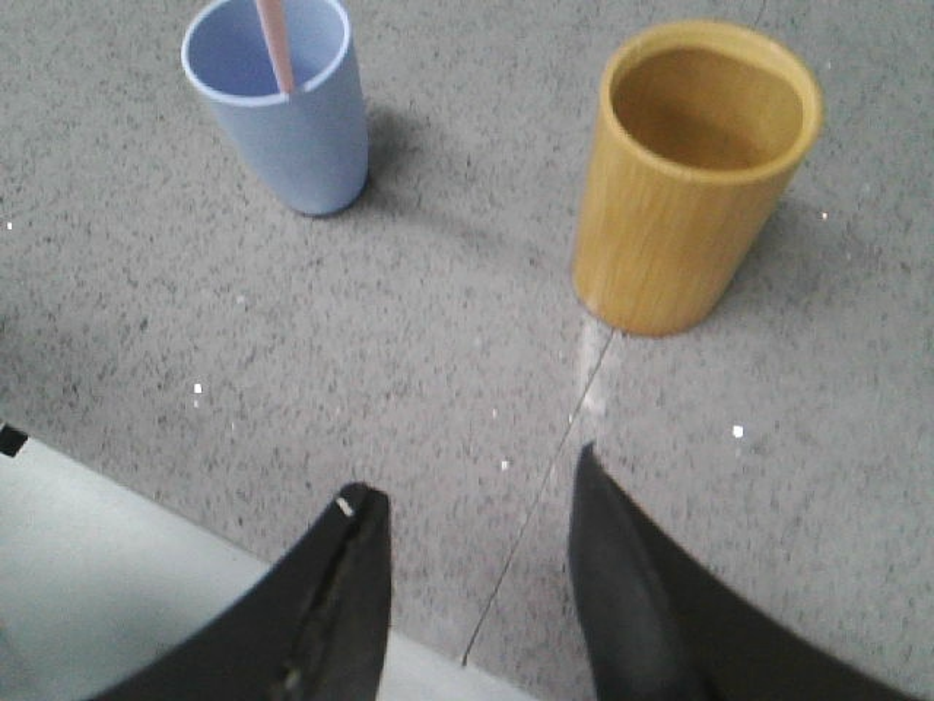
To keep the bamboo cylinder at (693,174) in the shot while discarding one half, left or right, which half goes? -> Left.
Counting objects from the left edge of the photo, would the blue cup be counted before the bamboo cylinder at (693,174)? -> Yes.
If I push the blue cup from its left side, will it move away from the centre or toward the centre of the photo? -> Toward the centre.
